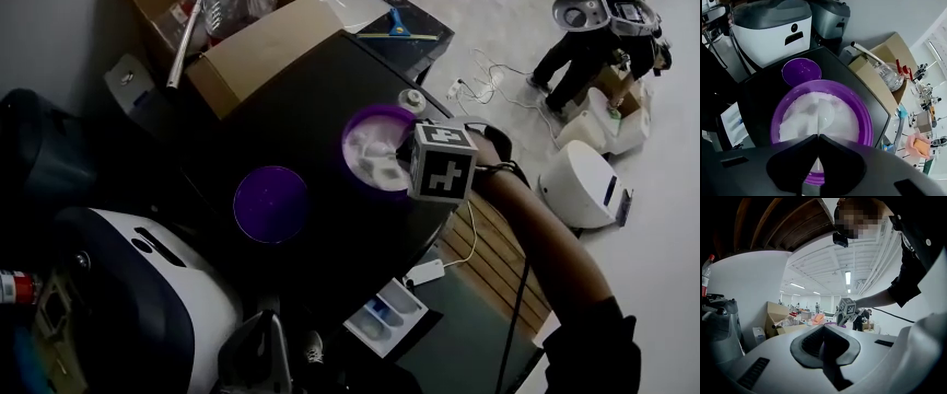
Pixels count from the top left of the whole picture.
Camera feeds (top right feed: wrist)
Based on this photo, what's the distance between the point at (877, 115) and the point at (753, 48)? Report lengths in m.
0.737 meters
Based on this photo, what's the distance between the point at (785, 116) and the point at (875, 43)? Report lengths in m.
1.322 meters
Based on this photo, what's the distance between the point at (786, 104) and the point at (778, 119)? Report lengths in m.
0.027 meters
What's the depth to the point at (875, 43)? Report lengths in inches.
34.3 inches
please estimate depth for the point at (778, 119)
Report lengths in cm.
11.3 centimeters
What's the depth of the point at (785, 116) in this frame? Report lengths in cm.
13.5 centimeters
